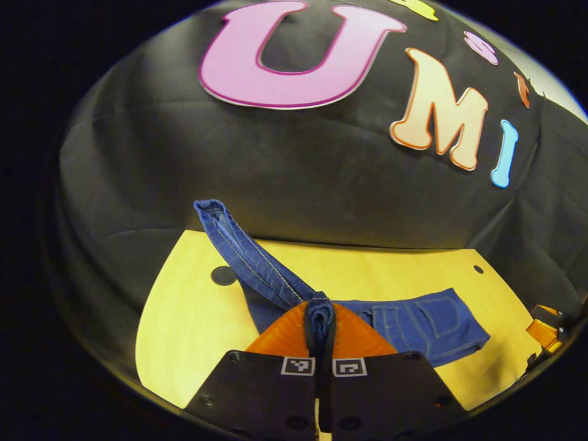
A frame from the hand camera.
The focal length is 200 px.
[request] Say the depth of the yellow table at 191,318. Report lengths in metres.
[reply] 0.254 m
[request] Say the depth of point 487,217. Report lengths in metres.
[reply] 0.470 m
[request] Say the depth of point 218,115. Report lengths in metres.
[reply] 0.264 m
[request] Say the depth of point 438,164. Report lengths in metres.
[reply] 0.337 m
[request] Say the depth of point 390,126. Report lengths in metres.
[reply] 0.286 m
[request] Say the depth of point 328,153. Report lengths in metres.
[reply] 0.322 m
